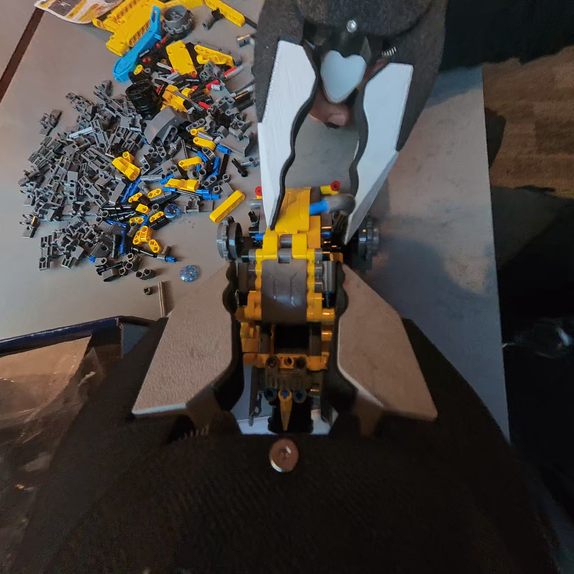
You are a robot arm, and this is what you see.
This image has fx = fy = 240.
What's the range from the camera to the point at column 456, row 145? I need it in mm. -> 227 mm.
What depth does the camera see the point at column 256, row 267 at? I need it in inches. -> 5.3 in.
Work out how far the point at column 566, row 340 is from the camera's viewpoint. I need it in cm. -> 20.1 cm.
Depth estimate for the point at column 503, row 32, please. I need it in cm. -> 21.0 cm.
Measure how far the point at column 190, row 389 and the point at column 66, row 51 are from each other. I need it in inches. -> 20.3 in.
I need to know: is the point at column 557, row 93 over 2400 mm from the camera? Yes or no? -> No.
